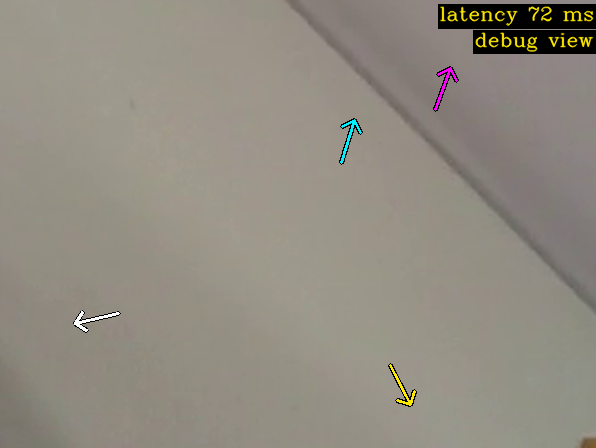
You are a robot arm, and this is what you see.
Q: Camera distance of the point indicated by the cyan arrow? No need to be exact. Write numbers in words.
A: five hundred twenty millimetres
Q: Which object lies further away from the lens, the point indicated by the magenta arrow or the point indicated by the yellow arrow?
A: the point indicated by the magenta arrow
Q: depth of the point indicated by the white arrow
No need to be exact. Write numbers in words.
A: three hundred forty millimetres
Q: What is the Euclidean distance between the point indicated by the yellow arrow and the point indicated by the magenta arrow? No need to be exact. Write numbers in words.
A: two hundred forty-one millimetres
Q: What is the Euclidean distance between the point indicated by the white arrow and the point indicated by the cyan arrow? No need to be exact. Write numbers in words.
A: two hundred thirty-seven millimetres
